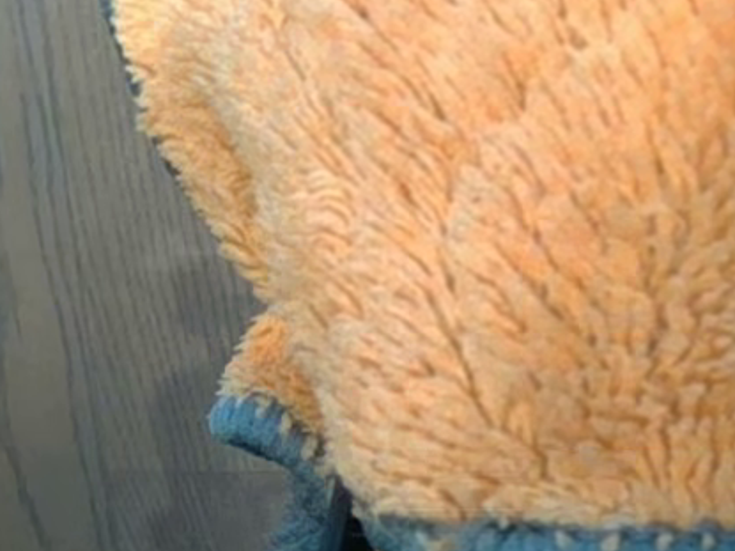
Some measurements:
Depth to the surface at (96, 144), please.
17.7 inches
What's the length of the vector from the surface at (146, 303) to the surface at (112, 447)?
2.6 inches
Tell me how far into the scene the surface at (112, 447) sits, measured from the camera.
19.0 inches
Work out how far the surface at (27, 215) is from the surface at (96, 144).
1.6 inches
